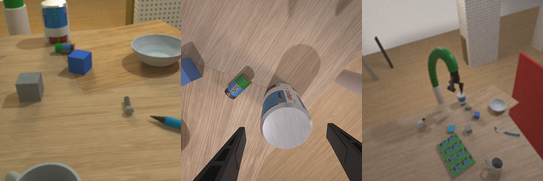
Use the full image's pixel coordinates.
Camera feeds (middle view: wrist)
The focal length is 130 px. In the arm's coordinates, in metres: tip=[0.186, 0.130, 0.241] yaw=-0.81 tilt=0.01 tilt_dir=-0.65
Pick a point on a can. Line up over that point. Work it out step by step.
Can: at (284, 117)
Where the gripper would land: (276, 82)
Error right in the image ≈ 0.005 m
Error up in the image ≈ -0.021 m
Image right, in the arm's axes = (cos(yaw), sin(yaw)) = (cos(-0.81), sin(-0.81)) = (0.689, -0.724)
Image up, in the arm's axes = (-sin(yaw), cos(yaw)) = (0.724, 0.689)
Move = error right · image right + error up · image up = 0.005 · (0.689, -0.724) + (-0.021) · (0.724, 0.689) = (-0.012, -0.018) m
Goal = tip + move = (0.186, 0.130) + (-0.012, -0.018) = (0.174, 0.112) m
Length of the move = √((-0.012)² + (-0.018)²) = 0.022 m
Lined up to begin with (within 0.02 m)? 0.022 ≥ 0.02, so no
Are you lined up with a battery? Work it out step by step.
Battery: at (238, 86)
Where the gripper would land: (276, 82)
Error right in the image ≈ -0.074 m
Error up in the image ≈ 0.002 m
Image right, in the arm's axes = (cos(yaw), sin(yaw)) = (cos(-0.81), sin(-0.81)) = (0.689, -0.724)
Image up, in the arm's axes = (-sin(yaw), cos(yaw)) = (0.724, 0.689)
Move = error right · image right + error up · image up = -0.074 · (0.689, -0.724) + 0.002 · (0.724, 0.689) = (-0.050, 0.055) m
Goal = tip + move = (0.186, 0.130) + (-0.050, 0.055) = (0.136, 0.185) m
Length of the move = √((-0.050)² + 0.055²) = 0.074 m
Lined up (within 0.02 m)? 0.074 ≥ 0.02, so no
